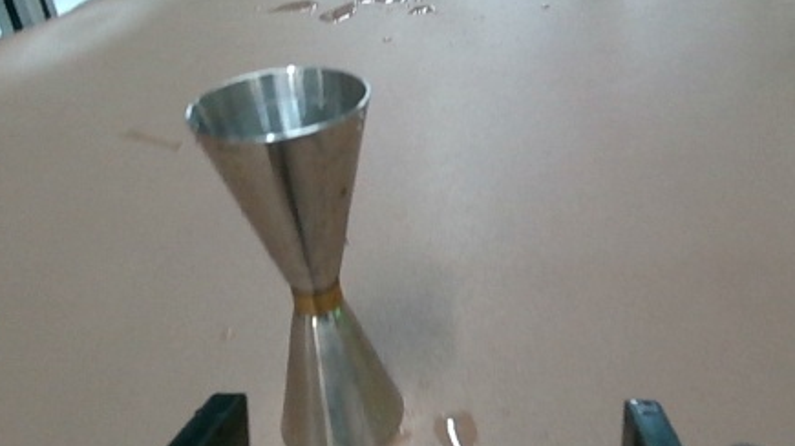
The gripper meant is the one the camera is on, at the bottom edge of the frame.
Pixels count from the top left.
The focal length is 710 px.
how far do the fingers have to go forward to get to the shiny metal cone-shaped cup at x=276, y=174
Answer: 0.015 meters
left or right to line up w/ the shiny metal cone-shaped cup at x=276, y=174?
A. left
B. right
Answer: A.
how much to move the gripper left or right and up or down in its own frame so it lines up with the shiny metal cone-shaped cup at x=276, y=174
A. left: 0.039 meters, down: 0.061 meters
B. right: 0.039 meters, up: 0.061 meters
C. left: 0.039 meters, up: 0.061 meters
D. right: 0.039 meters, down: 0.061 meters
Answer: C.
